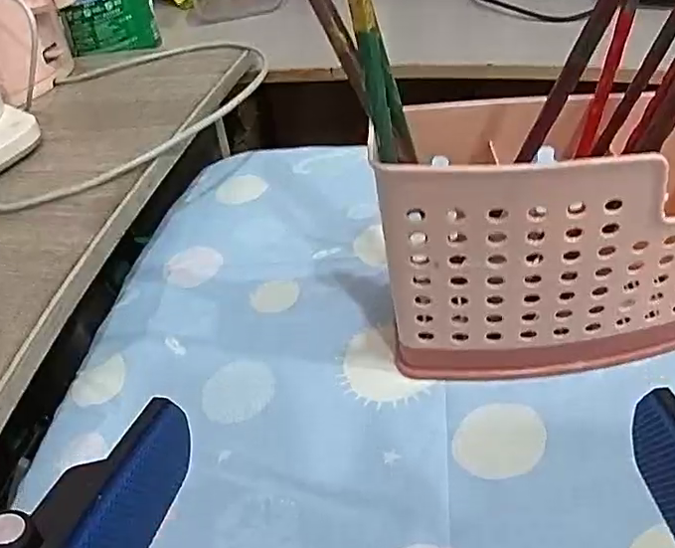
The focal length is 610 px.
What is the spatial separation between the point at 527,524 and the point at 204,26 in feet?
2.453

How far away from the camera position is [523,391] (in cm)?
33.6

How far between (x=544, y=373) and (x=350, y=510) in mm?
137

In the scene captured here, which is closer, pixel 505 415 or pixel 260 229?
pixel 505 415

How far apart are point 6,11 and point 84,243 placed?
13.22 inches

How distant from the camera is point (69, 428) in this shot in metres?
0.361

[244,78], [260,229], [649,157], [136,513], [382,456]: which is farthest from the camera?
[244,78]

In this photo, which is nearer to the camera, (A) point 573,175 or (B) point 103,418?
(A) point 573,175

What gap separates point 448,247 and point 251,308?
0.177m

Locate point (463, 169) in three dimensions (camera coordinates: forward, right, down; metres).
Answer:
(0.258, 0.054, -0.045)

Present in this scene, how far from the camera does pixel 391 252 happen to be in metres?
0.305

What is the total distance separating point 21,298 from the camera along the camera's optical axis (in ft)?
1.208

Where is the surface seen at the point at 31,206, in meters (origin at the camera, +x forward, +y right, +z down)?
(0.449, -0.249, -0.050)

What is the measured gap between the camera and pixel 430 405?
34.1 centimetres

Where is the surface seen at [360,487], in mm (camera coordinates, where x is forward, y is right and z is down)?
(310, 10, 113)

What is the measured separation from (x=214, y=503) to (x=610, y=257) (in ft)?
0.808

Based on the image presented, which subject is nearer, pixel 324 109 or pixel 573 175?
pixel 573 175

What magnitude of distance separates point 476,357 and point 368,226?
163 millimetres

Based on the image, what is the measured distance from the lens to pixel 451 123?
31.0 centimetres

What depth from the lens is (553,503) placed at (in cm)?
28.2

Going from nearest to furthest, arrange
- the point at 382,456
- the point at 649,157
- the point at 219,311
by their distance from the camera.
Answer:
the point at 649,157 < the point at 382,456 < the point at 219,311

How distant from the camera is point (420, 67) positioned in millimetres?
607

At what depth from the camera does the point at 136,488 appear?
9.5 centimetres
